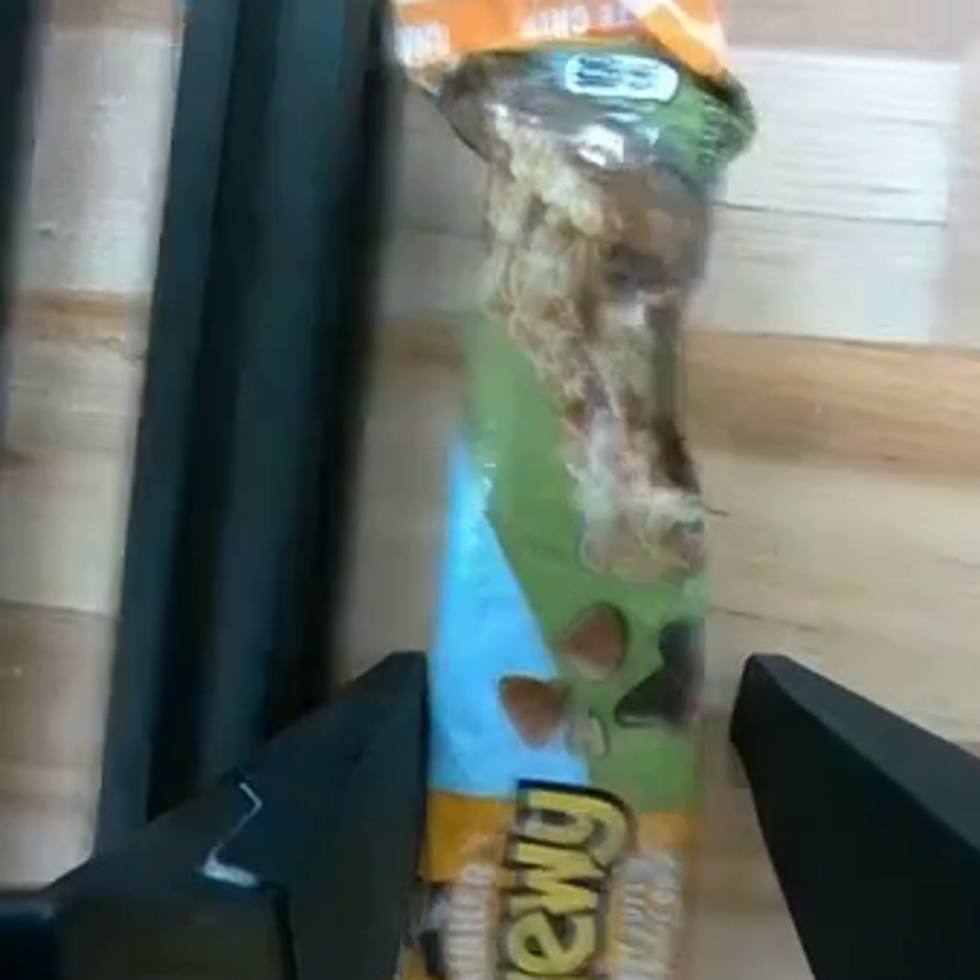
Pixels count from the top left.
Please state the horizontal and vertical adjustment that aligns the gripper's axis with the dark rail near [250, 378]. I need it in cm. 3.9 centimetres to the left, then 3.5 centimetres up
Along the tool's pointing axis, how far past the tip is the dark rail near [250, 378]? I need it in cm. 1.1 centimetres
